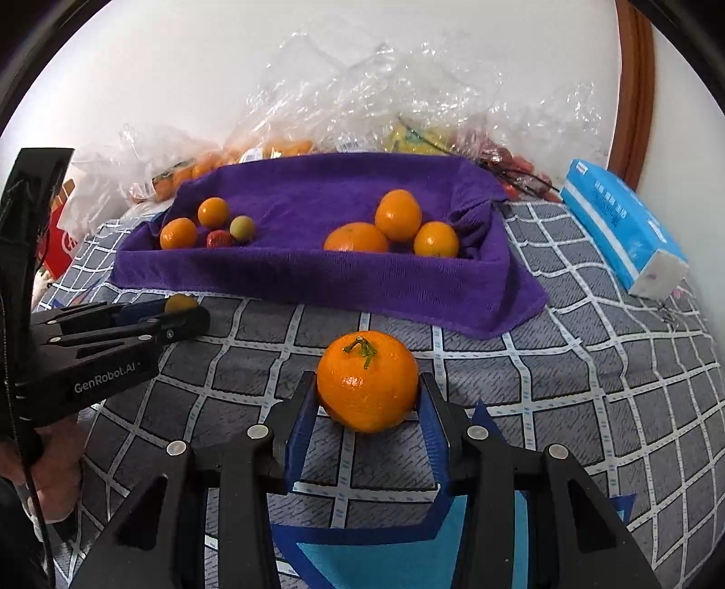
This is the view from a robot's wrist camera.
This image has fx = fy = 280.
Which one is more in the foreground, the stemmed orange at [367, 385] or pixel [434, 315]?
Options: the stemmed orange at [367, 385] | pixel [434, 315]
the stemmed orange at [367, 385]
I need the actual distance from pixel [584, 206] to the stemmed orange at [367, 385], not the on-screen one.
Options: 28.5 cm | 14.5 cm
28.5 cm
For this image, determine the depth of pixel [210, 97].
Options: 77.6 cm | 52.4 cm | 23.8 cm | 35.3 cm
35.3 cm
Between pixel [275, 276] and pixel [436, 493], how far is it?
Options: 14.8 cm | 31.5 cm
14.8 cm
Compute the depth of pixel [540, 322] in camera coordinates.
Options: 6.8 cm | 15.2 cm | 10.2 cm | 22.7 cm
15.2 cm
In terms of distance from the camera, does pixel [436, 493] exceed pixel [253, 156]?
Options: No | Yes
No
